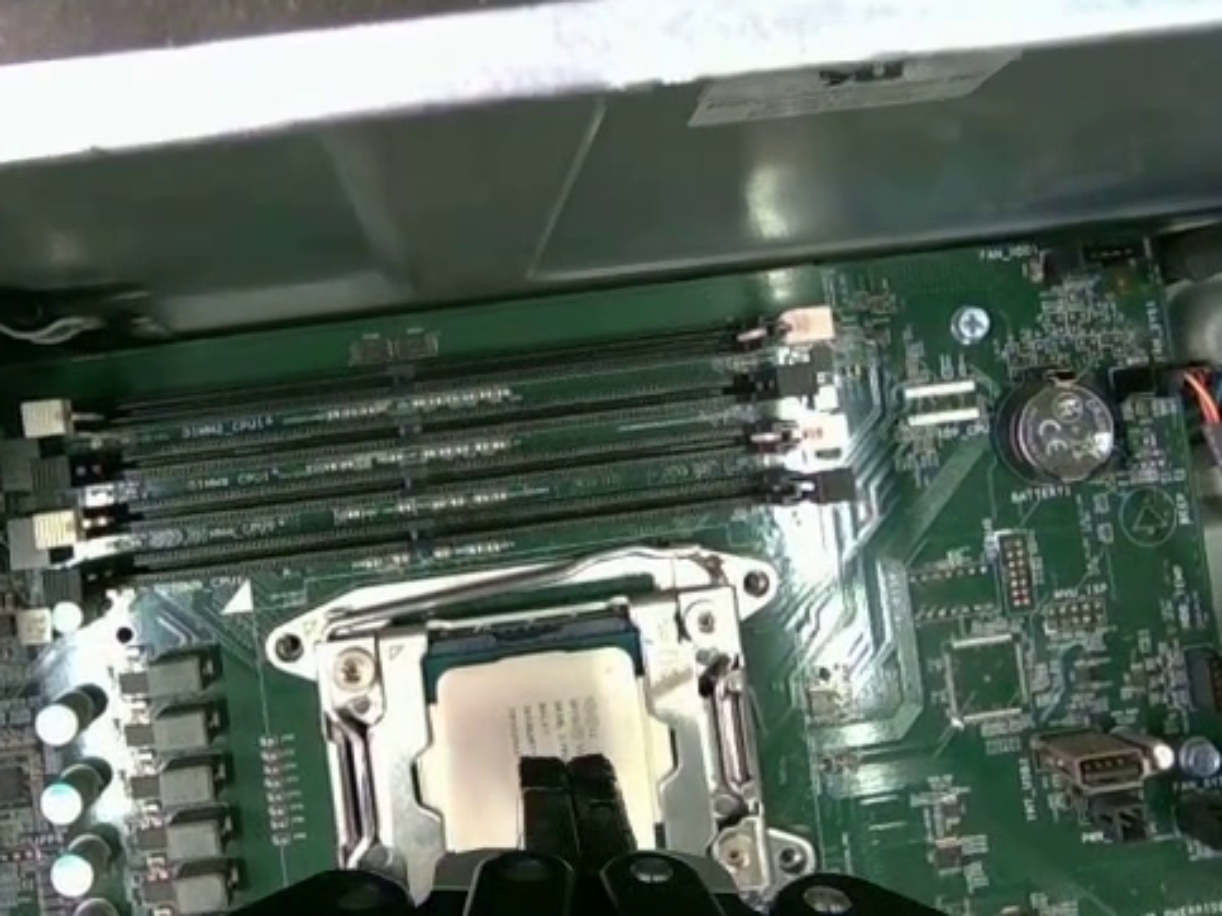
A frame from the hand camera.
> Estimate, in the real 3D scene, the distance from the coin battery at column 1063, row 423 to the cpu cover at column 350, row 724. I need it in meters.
0.154
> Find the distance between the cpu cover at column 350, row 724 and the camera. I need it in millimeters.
194
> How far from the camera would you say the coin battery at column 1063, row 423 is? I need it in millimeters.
201
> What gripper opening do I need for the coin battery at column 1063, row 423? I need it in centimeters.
2.4
